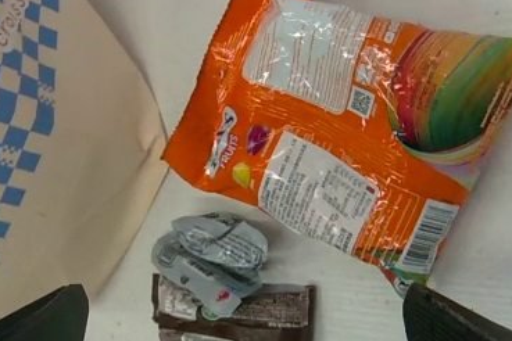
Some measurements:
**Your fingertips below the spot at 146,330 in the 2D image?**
no

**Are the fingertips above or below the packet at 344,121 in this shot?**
below

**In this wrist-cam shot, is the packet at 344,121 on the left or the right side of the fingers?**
right

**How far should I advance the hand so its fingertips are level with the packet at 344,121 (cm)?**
around 11.2 cm

